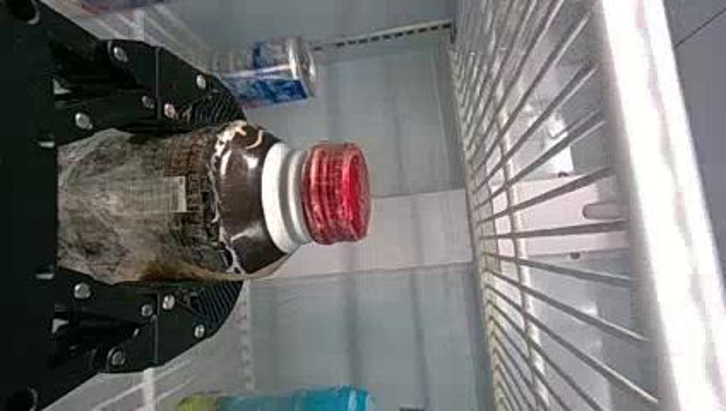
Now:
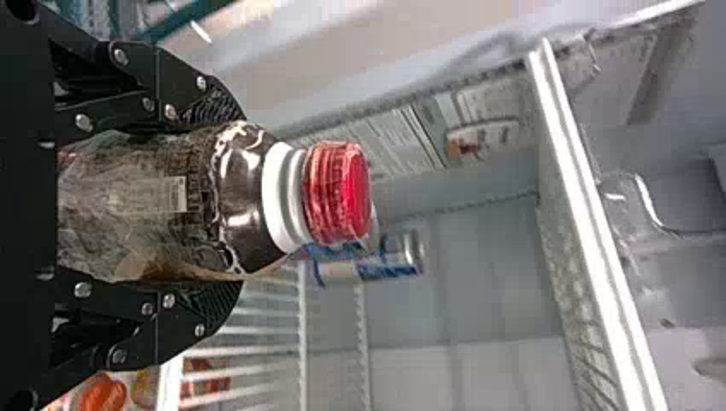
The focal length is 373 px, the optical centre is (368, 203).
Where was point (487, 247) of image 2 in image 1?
[392, 94]
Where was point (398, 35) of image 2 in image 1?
out of view
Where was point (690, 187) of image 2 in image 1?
hidden
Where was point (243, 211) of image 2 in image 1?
moved
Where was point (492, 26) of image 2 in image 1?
out of view
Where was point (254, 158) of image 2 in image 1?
moved
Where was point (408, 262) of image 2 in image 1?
[292, 75]
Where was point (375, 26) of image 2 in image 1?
out of view
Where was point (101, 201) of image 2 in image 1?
moved
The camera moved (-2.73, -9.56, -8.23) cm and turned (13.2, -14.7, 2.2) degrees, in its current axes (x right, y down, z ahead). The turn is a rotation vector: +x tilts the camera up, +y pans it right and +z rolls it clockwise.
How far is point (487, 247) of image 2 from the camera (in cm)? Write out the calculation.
Match in image 1: (392, 94)
Lens distortion: small
With the camera's turn undone = (392, 94) rotated by (-13.2, 14.7, -2.2) degrees = (487, 178)
Shift in y = 178 - 247 = -69 px
Pixels from centre = 178 - 203 = -25 px
Depth = (focal length × move down - pixels from centre × move ahead) / shift = (373 × (-9.56) - (-25) × (-8.23)) / (-69) = (-3565.88 - 205.75) / (-69) = -3771.63 / (-69) = 54.7 cm
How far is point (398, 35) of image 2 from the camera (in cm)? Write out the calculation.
Match in image 1: out of view, so can't triangulate
Depth ≈ 24.9 cm
